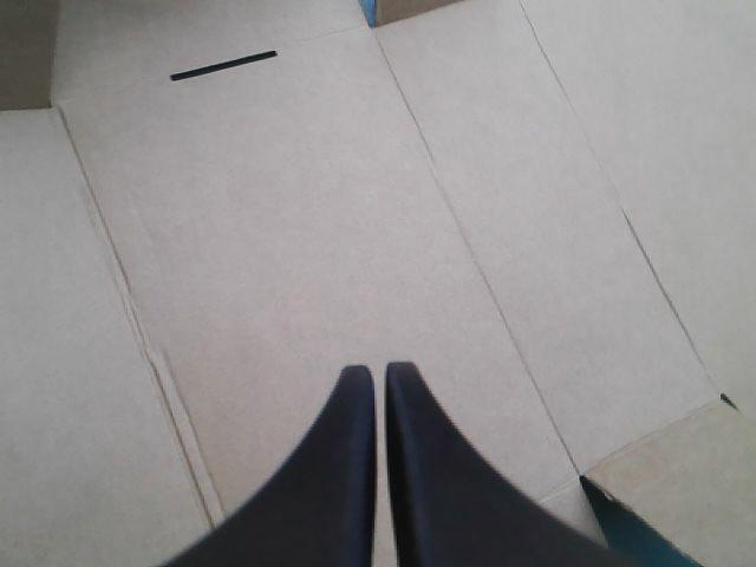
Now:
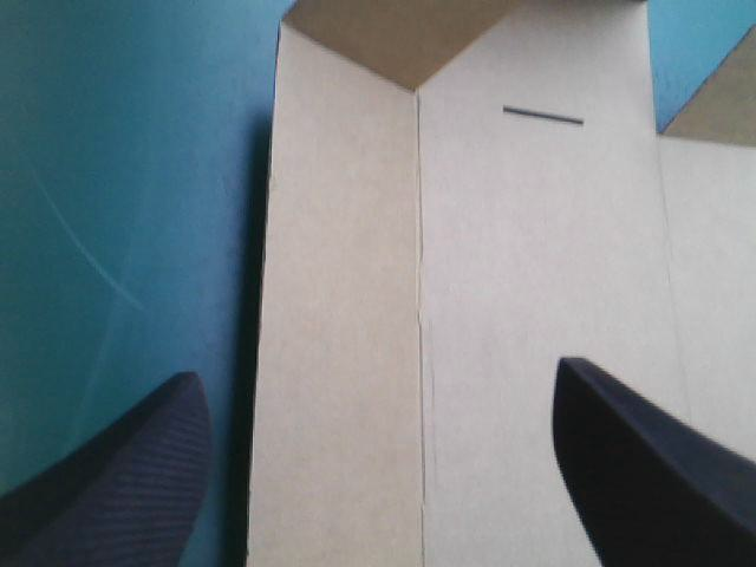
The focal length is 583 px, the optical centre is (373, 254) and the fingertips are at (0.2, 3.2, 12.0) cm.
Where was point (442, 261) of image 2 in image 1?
[156, 281]
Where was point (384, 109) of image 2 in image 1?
[8, 143]
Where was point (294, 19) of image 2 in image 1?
out of view
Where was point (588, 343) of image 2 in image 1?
[364, 295]
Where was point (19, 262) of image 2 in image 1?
out of view
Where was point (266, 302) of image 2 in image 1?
out of view
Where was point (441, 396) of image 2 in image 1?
[204, 427]
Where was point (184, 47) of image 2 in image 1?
out of view
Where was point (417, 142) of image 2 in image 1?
[77, 160]
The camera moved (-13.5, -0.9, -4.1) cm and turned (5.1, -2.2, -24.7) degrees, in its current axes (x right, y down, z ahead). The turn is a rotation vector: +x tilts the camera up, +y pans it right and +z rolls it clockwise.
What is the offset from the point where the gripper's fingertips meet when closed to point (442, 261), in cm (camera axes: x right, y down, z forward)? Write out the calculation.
Match in image 1: (156, 281)
Lens distortion: small
Corrected for the turn = (156, 281) rotated by (-5.1, 2.2, 24.7) degrees = (178, 243)
Shift in x = 178 - 442 = -264 px
Pixels from centre = 178 - 373 = -195 px
Depth = (focal length · move right - pixels from centre · move ahead) / shift = (583 · (-13.5) - (-195) · (-4.1)) / (-264) = (-7870.5 - 799.5) / (-264) = -8670 / (-264) = 32.8 cm
Right of the camera = (x - centre x) · depth / focal length = (442 - 373) · 32.8 / 583 = 3.9 cm
Down from the camera = (y - centre y) · depth / focal length = (261 - 254) · 32.8 / 583 = 0.4 cm
Offset = (right, down, depth) - fingertips = (3.9, 0.4, 32.8) - (0.2, 3.2, 12.0) = (3.7, -2.8, 20.8) cm
Between the fingers? no
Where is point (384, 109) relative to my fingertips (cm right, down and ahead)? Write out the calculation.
Match in image 1: (8, 143)
Lens distortion: small
Corrected for the turn = (8, 143) rotated by (-5.1, 2.2, 24.7) degrees = (111, 65)
Shift in x = 111 - 384 = -273 px
Pixels from centre = 111 - 373 = -262 px
Depth = (focal length · move right - pixels from centre · move ahead) / shift = (583 · (-13.5) - (-262) · (-4.1)) / (-273) = (-7870.5 - 1074.2) / (-273) = -8944.7 / (-273) = 32.8 cm
Right of the camera = (x - centre x) · depth / focal length = (384 - 373) · 32.8 / 583 = 0.6 cm
Down from the camera = (y - centre y) · depth / focal length = (109 - 254) · 32.8 / 583 = -8.2 cm
Offset = (right, down, depth) - fingertips = (0.6, -8.2, 32.8) - (0.2, 3.2, 12.0) = (0.4, -11.4, 20.8) cm
Between the fingers? no
